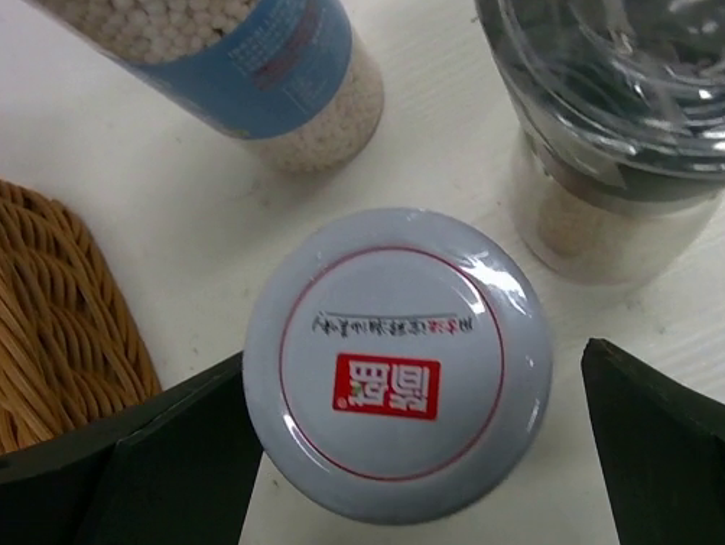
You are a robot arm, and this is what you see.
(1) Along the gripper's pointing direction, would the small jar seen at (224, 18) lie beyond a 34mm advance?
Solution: Yes.
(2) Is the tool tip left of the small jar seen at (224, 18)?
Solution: No.
